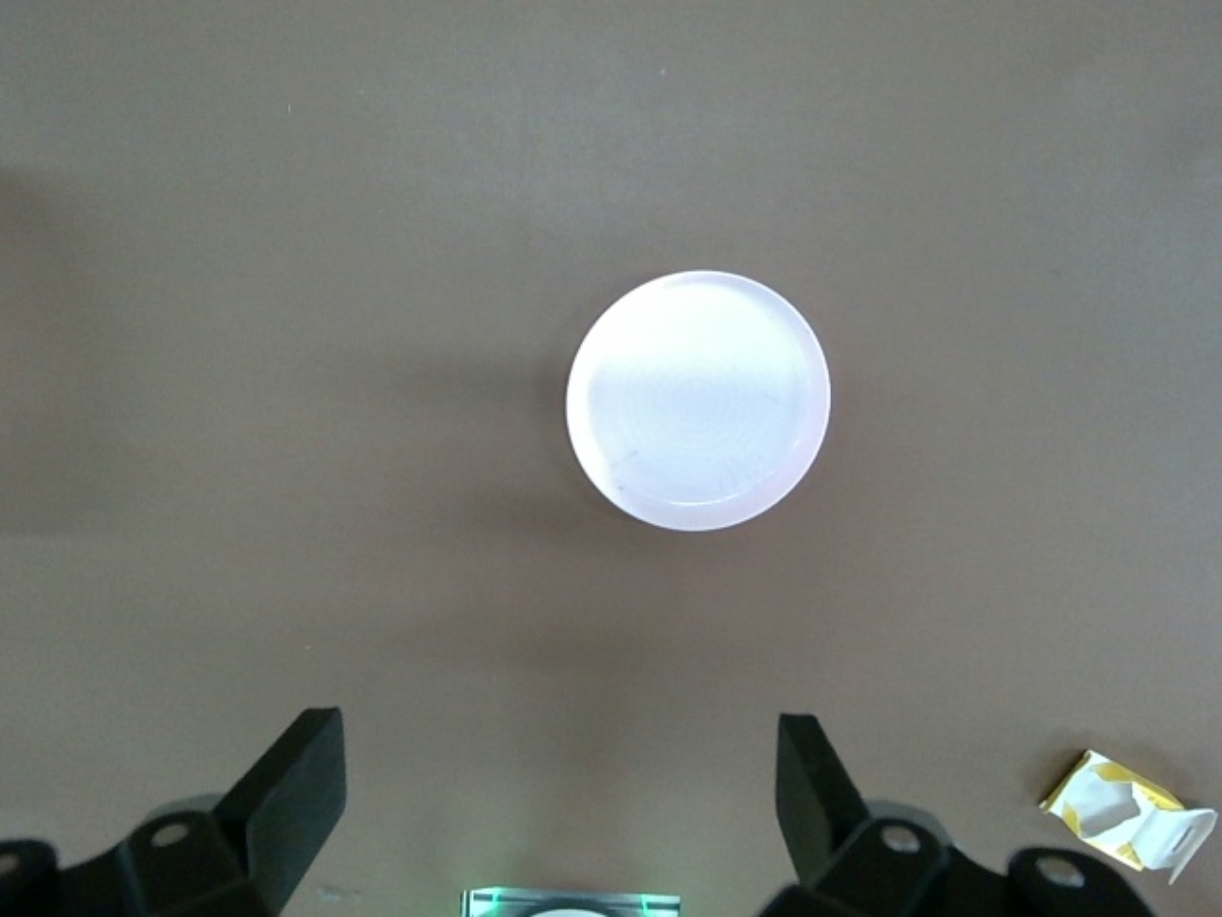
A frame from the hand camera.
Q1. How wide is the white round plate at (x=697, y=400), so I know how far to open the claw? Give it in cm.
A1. I'd put it at 18.5 centimeters.

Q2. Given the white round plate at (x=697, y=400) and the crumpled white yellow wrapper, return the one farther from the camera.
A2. My answer is the crumpled white yellow wrapper.

